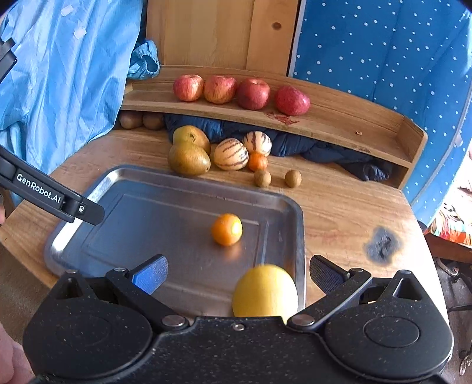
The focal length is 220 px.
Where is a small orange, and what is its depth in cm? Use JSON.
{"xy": [226, 230], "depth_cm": 23.2}
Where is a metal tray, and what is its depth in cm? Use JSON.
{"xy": [299, 224], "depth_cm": 26.4}
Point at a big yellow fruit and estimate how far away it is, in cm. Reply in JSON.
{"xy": [265, 291], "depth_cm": 16.1}
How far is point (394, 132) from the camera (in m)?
0.40
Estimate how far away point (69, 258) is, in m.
0.20
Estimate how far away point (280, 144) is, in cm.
39.6
